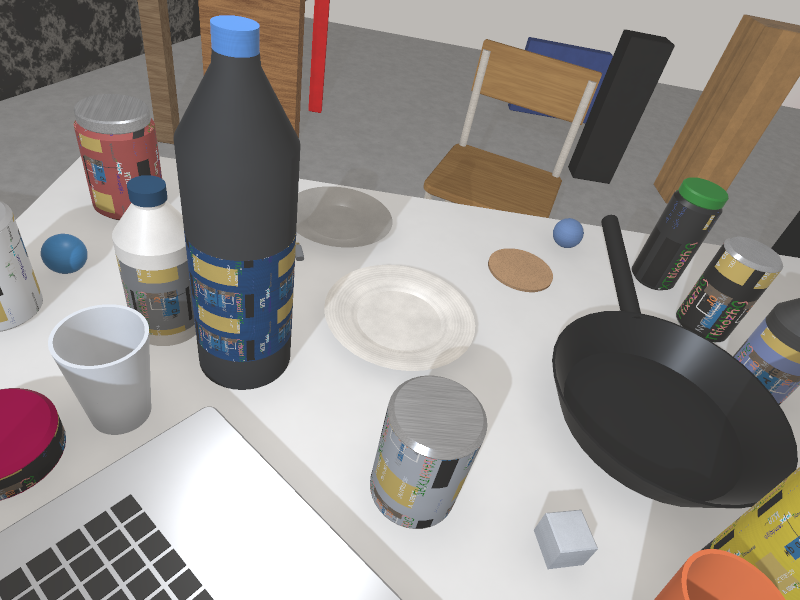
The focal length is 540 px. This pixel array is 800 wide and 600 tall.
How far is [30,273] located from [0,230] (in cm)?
6.3

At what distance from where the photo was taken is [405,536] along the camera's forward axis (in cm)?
43.4

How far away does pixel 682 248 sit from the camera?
698mm

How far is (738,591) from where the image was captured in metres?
0.357

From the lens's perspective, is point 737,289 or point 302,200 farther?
point 302,200

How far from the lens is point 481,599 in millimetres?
408

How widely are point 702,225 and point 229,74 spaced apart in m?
0.586

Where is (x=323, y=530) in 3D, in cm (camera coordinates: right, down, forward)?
(-5.8, 17.6, 41.5)

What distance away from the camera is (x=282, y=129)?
1.239 feet

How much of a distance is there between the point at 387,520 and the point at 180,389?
224mm

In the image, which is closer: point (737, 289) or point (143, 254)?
point (143, 254)

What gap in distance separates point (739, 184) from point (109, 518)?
3.997m

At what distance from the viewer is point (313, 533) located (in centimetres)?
41.2

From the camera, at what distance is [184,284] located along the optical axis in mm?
503

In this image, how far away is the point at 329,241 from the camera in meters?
0.690

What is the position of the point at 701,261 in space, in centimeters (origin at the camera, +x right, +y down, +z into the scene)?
(46.0, -5.9, 82.9)

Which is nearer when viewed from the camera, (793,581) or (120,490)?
(793,581)
